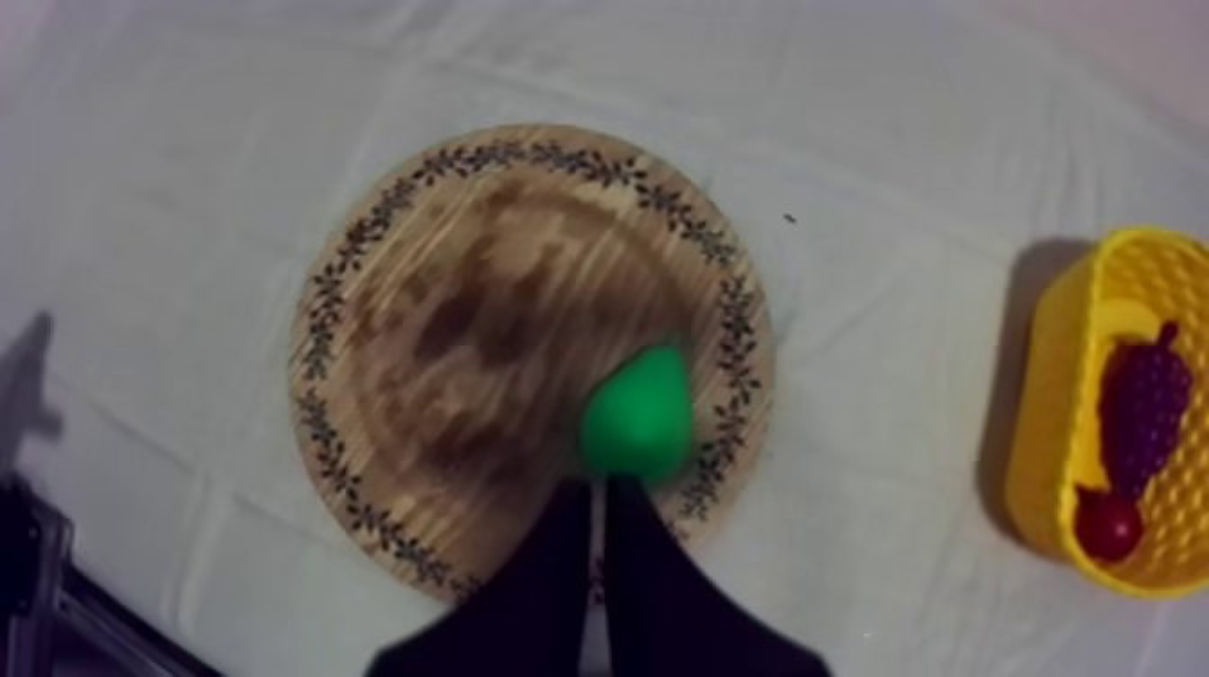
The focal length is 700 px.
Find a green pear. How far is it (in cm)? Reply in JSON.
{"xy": [635, 424], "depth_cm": 35.9}
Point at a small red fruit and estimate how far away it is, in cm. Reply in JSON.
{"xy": [1105, 515], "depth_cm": 36.7}
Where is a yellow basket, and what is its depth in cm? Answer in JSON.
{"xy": [1136, 285], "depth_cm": 39.5}
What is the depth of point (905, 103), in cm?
44.8
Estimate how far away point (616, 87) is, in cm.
45.0
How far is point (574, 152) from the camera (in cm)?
43.2
